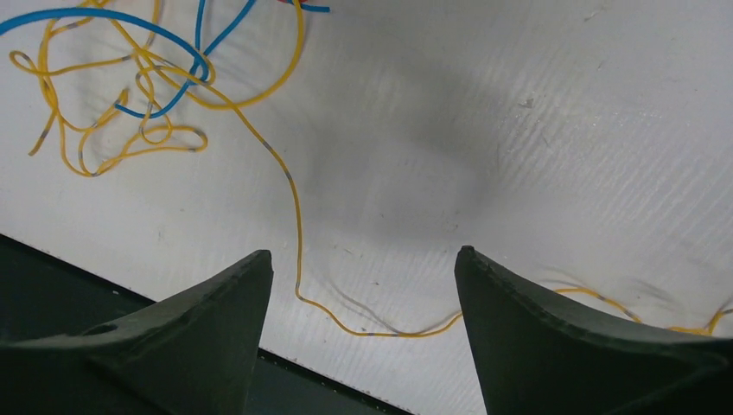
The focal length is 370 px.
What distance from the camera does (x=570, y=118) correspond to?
144mm

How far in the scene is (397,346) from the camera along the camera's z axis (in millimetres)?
196

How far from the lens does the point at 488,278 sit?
0.109 meters

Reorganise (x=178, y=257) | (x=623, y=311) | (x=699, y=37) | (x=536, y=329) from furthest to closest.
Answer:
(x=178, y=257) → (x=623, y=311) → (x=699, y=37) → (x=536, y=329)

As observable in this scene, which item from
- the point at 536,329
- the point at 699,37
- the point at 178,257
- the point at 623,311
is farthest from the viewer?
the point at 178,257

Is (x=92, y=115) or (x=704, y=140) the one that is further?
(x=92, y=115)

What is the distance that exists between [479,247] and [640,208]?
0.067m

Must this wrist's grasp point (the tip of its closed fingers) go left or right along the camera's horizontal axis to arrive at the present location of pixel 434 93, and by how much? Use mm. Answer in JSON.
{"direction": "right", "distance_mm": 29}

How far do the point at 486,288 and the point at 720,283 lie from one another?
0.126 metres

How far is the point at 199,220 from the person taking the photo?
187 millimetres

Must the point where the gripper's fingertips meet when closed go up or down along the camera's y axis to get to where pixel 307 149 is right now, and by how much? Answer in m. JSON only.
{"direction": "up", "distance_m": 0.043}

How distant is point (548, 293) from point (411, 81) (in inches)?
3.72

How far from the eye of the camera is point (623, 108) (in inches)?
5.52

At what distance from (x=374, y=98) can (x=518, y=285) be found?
0.093 m

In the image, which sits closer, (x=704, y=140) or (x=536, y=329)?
(x=536, y=329)

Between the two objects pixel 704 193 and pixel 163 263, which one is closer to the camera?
pixel 704 193

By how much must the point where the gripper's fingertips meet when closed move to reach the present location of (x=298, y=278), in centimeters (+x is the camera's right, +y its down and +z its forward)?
(-3.2, 2.0, 4.1)

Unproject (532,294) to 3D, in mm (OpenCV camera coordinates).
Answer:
(42, 22, 93)

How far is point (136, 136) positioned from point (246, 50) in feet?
0.232

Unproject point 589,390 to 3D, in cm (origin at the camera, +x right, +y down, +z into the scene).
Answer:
(3.7, 3.1, 6.1)

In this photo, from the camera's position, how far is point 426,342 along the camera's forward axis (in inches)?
7.56

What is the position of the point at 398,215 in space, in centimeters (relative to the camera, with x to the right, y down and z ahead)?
(1.5, 0.4, 17.0)

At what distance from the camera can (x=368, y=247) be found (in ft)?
0.582

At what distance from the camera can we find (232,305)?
104 mm

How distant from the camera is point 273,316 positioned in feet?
0.661

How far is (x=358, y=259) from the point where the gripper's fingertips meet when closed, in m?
0.032

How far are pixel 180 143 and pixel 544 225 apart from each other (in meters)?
0.169
